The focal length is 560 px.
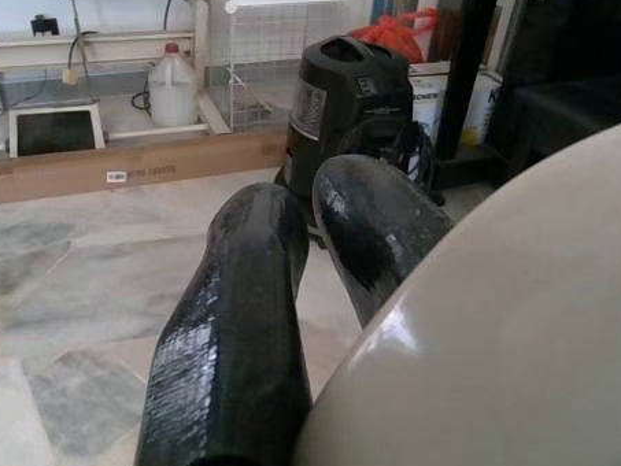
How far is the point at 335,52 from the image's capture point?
128.0 centimetres

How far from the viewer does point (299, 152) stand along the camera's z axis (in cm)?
129.2

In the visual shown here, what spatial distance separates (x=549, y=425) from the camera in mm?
75

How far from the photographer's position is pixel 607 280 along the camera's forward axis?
0.258 ft

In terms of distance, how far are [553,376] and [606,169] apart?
34 millimetres

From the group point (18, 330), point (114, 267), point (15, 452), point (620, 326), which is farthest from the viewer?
point (114, 267)

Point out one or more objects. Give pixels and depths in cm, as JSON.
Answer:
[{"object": "dustpan", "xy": [539, 348], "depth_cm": 7.9}]

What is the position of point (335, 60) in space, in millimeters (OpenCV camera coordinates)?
(52, -374, 1196)

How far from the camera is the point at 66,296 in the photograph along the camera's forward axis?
108.9 cm

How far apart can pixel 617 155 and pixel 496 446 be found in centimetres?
4.8

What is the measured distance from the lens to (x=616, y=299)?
3.03 inches

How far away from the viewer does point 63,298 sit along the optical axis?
1085mm

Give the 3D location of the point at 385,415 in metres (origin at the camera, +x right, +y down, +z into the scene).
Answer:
(0.011, 0.027, 0.085)

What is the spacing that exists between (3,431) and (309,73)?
90.4cm

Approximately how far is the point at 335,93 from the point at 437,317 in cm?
112.0

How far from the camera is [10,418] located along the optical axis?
2.831 feet

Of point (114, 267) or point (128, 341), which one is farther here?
point (114, 267)

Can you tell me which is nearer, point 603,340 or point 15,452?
point 603,340
